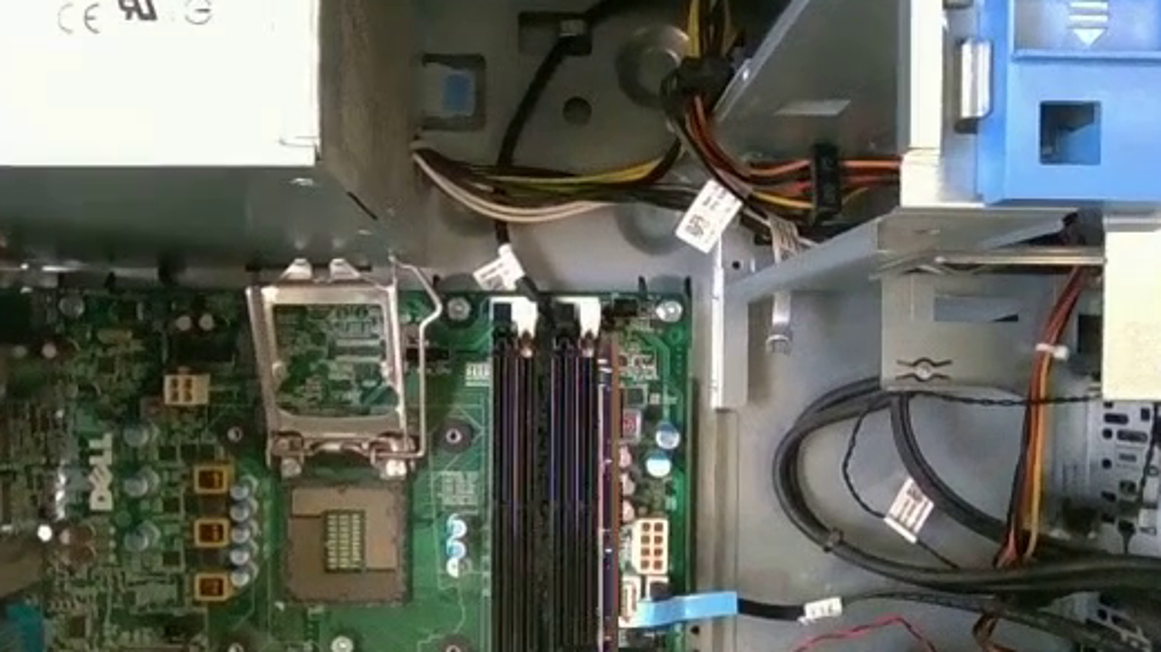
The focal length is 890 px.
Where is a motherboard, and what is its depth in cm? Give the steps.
Location: (266, 603)
Opposite edges: (21, 595), (689, 574)
Size in pixels = √((689 − 21)² + (595 − 574)²) = 668 px
True size ≈ 22.9 cm
Depth = focal length × true size ÷ size in pixels = 890 × 22.9 ÷ 668 = 30.5 cm
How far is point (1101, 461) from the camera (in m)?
0.314
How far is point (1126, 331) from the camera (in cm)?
15.9
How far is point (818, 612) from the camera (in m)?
0.309
